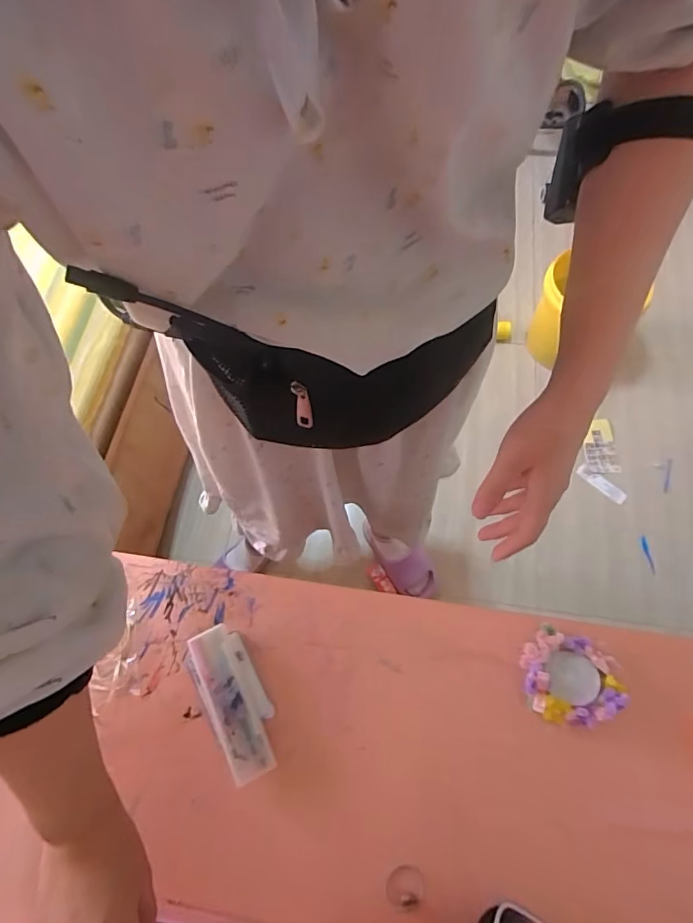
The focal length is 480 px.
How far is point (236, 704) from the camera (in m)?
0.456
